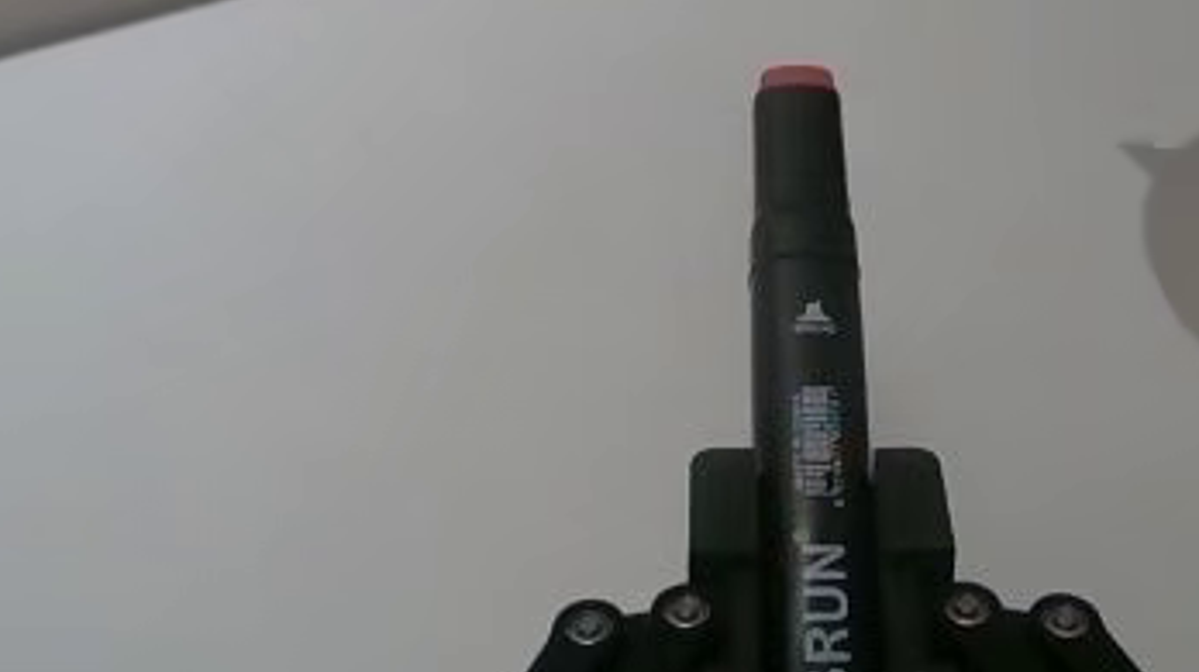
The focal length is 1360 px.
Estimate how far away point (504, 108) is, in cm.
30.9
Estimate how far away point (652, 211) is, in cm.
28.2
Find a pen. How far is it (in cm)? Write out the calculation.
Pixel: (804, 346)
Edge pixels: (752, 421), (866, 417)
Apparent span = sqrt((866 - 752)^2 + (421 - 417)^2) = 114 px
Physical span ≈ 1.5 cm
Distance from the camera = focal length * physical span / apparent span = 1360 * 1.5 / 114 = 17.9 cm
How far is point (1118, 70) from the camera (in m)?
0.31
